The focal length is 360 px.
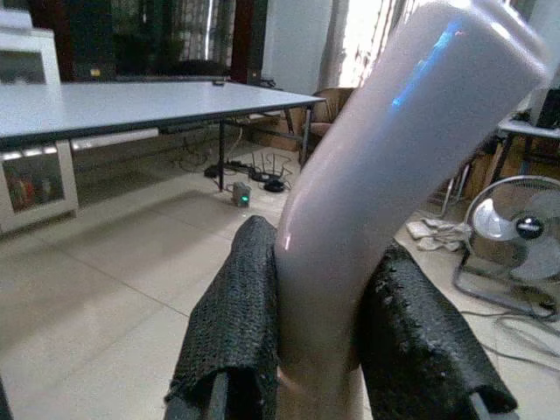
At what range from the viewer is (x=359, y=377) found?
82mm

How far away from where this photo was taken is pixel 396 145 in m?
0.062

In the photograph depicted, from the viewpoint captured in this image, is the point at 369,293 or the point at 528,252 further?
the point at 528,252

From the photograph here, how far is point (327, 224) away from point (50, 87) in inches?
55.73

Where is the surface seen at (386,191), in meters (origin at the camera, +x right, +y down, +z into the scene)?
(0.020, -0.003, 0.065)

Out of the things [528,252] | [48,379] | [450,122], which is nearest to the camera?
[450,122]

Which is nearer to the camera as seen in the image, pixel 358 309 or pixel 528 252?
pixel 358 309

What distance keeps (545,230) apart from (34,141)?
1.545 metres

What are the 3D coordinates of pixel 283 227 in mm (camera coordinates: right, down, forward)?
(1, 5, 80)

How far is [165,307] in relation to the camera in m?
1.154

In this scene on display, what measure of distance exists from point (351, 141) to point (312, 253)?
0.023m

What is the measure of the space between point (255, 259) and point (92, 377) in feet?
3.460

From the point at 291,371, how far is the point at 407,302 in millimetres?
33

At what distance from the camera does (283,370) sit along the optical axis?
0.258 feet

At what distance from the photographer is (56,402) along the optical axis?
2.797 feet

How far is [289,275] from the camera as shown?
7.4 centimetres

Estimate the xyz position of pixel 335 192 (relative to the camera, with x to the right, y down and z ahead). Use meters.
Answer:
(0.011, -0.003, 0.067)

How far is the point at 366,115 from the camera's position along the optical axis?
6.6 cm

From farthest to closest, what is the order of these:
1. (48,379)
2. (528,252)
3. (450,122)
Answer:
(528,252) → (48,379) → (450,122)

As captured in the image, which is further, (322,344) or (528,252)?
(528,252)

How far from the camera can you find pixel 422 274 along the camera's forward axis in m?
0.076

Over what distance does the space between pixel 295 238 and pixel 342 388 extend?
0.123ft

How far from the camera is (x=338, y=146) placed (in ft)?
0.225
